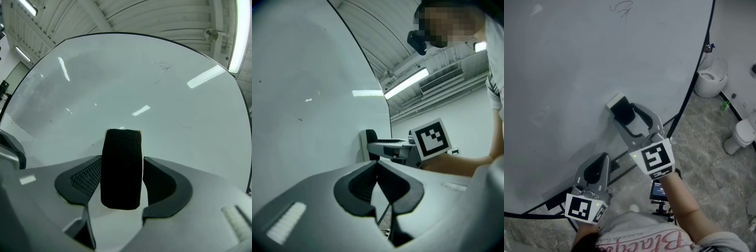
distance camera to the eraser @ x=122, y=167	8.7 cm
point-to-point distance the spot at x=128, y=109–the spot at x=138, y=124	3.4 cm
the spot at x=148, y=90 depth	16.0 cm
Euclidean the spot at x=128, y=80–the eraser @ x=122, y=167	17.2 cm
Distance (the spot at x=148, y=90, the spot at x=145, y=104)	3.4 cm
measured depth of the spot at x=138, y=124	14.3 cm
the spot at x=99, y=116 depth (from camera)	15.0 cm
